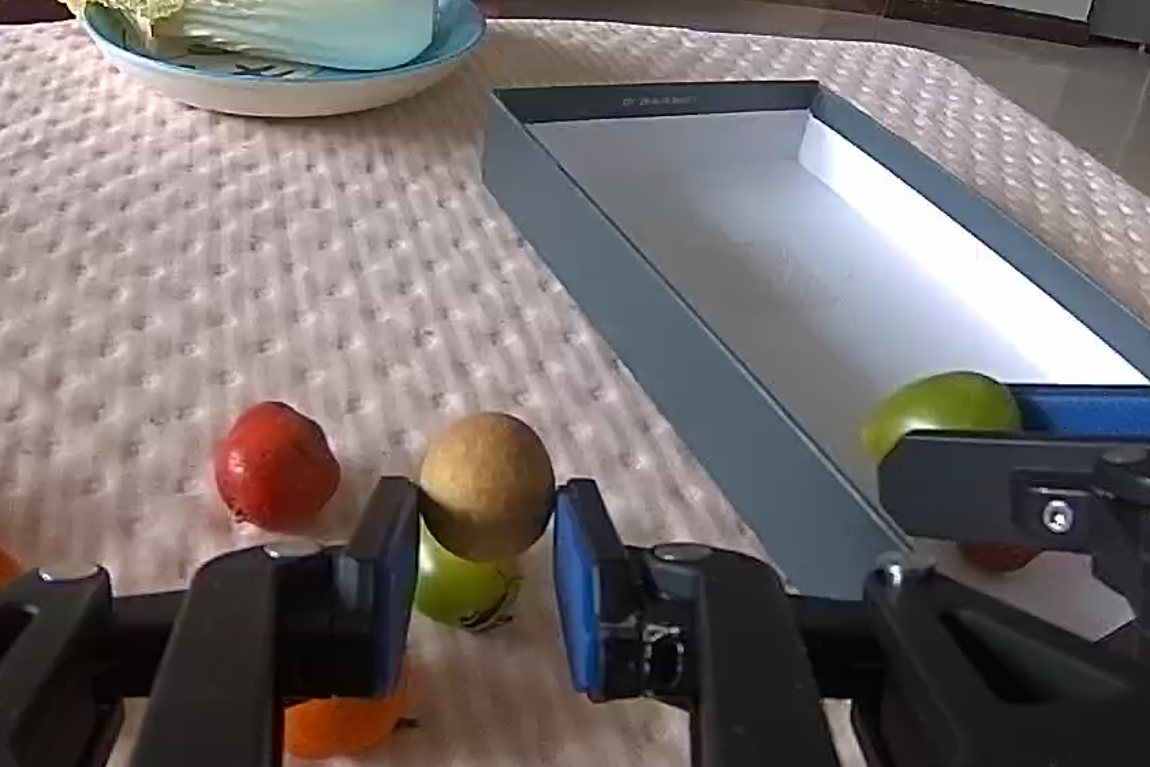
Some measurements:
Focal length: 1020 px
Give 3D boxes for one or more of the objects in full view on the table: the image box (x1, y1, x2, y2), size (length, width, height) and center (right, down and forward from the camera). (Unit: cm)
1. red fruit: [212, 402, 341, 532]; [2.5, 2.3, 2.8]; [-7.5, 2.6, 24.7] cm

